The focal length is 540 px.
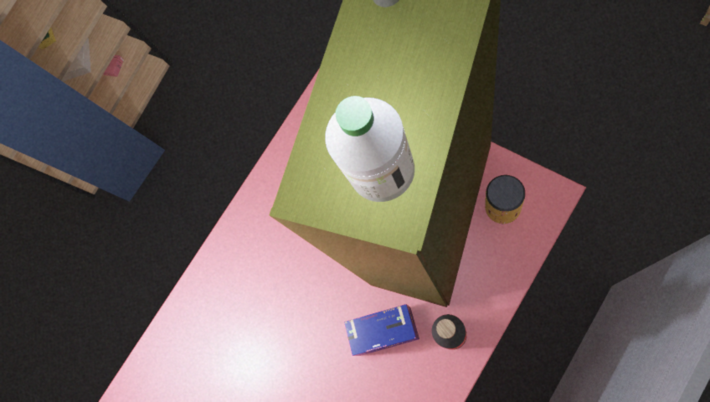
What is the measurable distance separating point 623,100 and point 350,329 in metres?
1.407

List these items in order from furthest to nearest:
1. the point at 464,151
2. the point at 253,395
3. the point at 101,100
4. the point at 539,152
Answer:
1. the point at 101,100
2. the point at 539,152
3. the point at 253,395
4. the point at 464,151

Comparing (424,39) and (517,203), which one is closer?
(424,39)

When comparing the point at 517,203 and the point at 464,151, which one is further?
the point at 517,203

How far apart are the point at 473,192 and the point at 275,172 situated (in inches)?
19.17

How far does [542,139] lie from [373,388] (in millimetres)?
1200

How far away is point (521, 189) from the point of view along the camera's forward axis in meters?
1.034

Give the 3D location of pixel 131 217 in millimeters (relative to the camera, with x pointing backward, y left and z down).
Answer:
(-2196, 906, 66)

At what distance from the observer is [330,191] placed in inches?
22.76

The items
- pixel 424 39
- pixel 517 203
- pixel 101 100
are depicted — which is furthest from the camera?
pixel 101 100

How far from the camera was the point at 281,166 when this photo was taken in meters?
1.279

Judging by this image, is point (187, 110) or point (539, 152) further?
point (187, 110)

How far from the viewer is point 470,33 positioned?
59.4 cm

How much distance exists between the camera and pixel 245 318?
3.921 feet

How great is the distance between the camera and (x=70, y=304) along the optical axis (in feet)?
7.042

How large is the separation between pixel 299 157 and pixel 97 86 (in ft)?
6.375

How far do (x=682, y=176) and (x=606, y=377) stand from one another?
947 millimetres

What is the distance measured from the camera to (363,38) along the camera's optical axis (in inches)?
24.45

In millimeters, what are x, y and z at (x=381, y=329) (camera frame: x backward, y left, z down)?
(-1054, -51, 250)

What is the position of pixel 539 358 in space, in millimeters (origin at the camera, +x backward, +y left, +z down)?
(-1734, -592, 503)

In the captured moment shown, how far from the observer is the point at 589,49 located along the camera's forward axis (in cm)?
198.1

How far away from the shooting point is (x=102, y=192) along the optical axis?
7.413 ft

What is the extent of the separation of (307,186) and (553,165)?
150.9 centimetres
